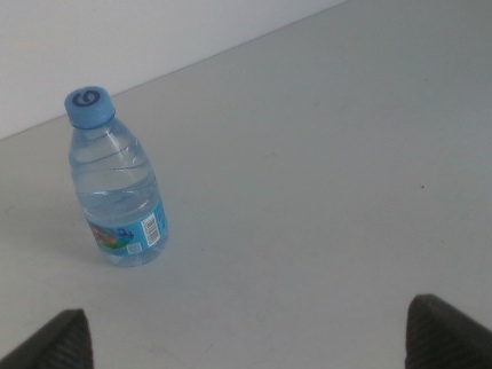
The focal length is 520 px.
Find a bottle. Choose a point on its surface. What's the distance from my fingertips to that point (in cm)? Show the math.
Where the fingertips would meet: at (255, 340), depth ~ 11.9 cm
Bottle: at (114, 179), depth ~ 39.8 cm
Forward = object depth - fingertip depth = 39.8 - 11.9 = 27.9 cm
Right of the fingertips ~ -9.9 cm
Down from the fingertips ~ -5.1 cm
Straight-line distance = sqrt(forward**2 + right**2 + down**2) = sqrt(27.9**2 + (-9.9)**2 + (-5.1)**2) = 30.0 cm
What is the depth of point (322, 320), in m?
0.42
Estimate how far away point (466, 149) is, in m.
0.54
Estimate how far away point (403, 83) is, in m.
0.63
